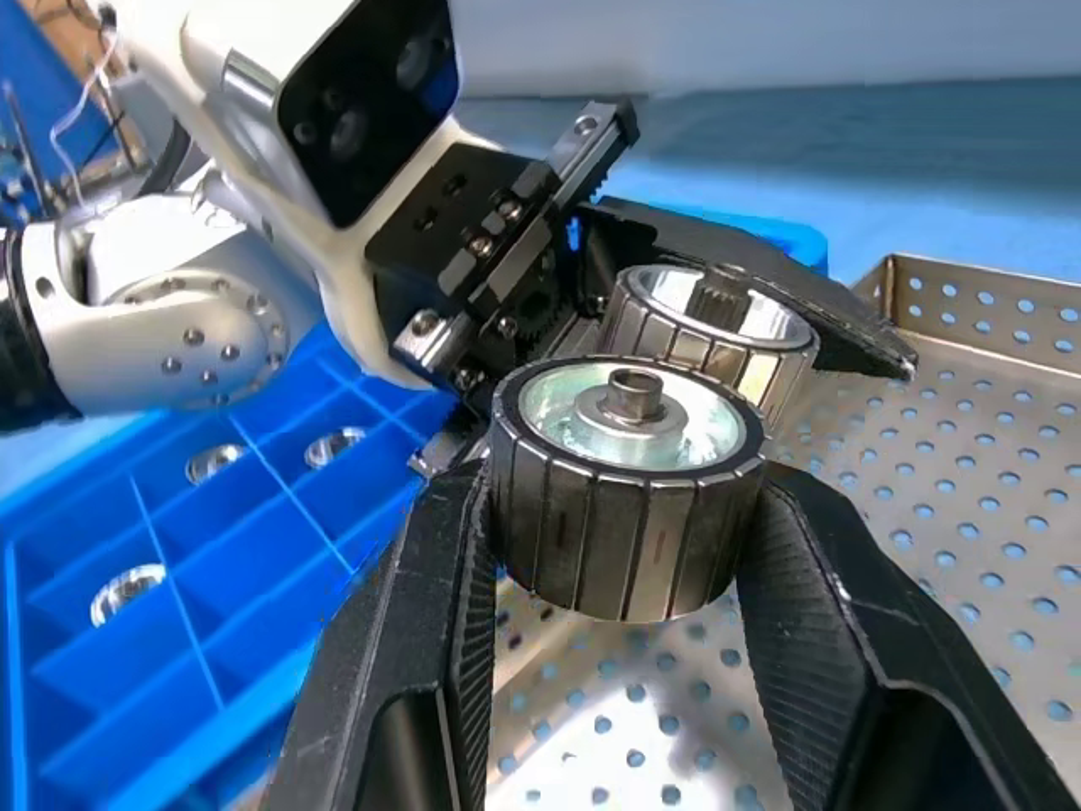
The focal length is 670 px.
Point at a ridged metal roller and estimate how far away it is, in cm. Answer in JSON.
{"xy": [629, 460], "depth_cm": 7.7}
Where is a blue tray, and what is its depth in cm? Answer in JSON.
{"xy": [156, 708], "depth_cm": 21.9}
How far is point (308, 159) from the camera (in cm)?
11.6
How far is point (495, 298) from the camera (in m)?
0.141
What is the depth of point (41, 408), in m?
0.185
